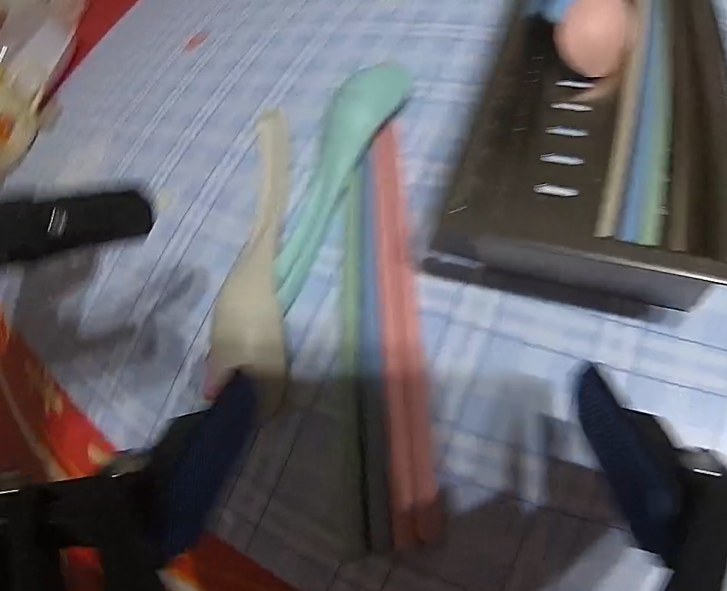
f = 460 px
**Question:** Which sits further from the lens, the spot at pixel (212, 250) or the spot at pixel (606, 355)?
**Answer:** My answer is the spot at pixel (212, 250).

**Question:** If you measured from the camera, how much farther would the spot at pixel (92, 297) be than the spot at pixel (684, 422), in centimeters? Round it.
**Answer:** Roughly 12 centimetres.

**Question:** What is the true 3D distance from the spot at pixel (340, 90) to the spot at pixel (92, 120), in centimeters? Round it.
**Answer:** ~27 centimetres

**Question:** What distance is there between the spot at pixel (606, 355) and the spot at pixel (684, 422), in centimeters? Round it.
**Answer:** About 4 centimetres apart.

